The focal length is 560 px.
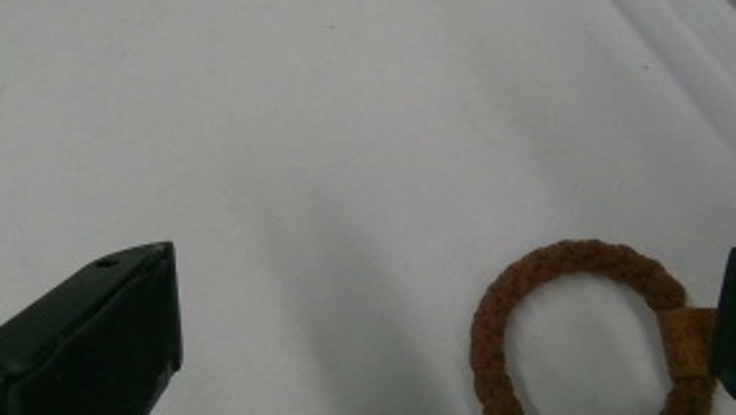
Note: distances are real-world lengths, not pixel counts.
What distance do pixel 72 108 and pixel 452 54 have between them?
0.116 meters

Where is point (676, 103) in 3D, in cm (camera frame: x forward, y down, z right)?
(13.6, -2.6, 7.7)

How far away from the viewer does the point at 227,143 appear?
6.23 inches

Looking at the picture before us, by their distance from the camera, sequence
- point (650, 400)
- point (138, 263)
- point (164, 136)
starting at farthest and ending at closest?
point (164, 136) → point (650, 400) → point (138, 263)

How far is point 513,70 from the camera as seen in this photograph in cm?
14.7

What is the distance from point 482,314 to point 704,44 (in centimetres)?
9.0

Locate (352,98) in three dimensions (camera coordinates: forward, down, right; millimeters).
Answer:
(155, -30, -4)

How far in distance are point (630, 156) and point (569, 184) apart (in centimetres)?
1.7

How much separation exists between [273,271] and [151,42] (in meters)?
0.085

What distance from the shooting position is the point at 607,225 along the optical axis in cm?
13.1

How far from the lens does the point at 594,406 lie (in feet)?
0.396

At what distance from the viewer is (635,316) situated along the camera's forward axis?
0.407ft

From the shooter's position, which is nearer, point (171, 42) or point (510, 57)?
point (510, 57)

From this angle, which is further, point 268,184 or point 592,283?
point 268,184

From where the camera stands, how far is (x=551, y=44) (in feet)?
0.483

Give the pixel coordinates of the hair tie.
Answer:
(594, 360)

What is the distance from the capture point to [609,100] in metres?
0.140

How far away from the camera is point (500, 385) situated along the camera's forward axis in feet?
0.391
